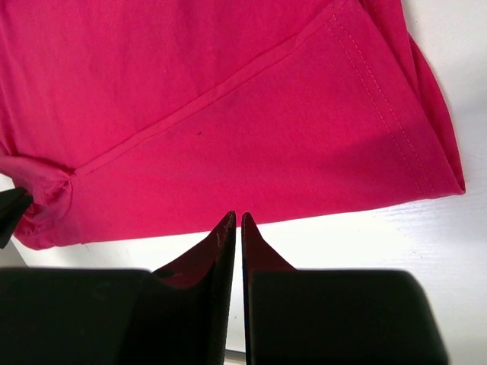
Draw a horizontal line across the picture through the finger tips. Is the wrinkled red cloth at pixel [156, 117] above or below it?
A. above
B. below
A. above
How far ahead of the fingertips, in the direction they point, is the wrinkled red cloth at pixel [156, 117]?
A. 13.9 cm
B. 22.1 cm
A. 13.9 cm
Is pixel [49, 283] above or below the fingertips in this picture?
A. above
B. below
B. below
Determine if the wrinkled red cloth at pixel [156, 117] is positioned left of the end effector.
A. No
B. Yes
B. Yes
